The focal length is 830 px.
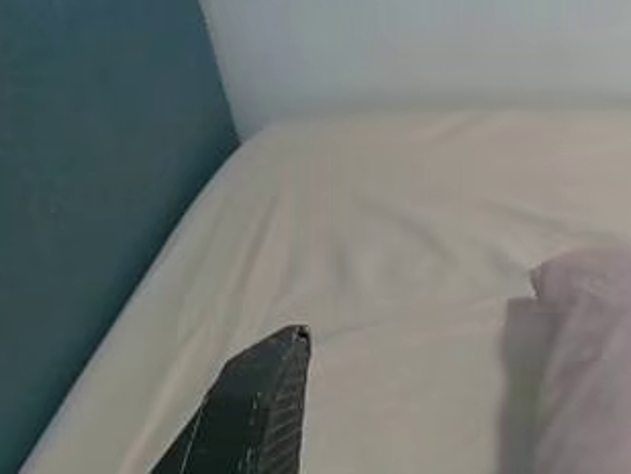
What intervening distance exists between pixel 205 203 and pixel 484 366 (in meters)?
0.359

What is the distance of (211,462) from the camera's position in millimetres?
79

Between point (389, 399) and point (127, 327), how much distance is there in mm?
249

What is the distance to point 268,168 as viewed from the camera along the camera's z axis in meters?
0.860

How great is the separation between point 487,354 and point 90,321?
334mm

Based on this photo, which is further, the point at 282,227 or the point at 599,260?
the point at 282,227

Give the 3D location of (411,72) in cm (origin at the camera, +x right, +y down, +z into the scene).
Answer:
(10.2, -17.3, 86.4)

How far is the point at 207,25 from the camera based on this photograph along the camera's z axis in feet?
2.940

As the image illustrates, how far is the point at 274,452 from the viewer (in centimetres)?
8.6

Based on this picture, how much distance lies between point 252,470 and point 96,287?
67.0 centimetres

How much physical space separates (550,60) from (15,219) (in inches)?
20.47

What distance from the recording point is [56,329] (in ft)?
2.205

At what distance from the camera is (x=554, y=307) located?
1.628 ft

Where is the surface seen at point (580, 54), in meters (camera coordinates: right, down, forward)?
(0.266, -0.184, 0.804)

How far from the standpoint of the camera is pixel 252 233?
78.8 cm

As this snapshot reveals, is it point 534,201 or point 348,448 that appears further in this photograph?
point 534,201

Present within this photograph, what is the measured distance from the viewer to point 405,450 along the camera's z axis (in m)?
0.553

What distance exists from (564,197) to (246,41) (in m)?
0.384

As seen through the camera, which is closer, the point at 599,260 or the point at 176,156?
the point at 599,260

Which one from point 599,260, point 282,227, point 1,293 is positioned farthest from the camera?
point 282,227

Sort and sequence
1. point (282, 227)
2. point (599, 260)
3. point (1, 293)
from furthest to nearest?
point (282, 227), point (1, 293), point (599, 260)

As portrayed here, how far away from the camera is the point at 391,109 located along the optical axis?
0.894 m

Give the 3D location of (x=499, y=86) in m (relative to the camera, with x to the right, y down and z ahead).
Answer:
(0.192, -0.157, 0.845)
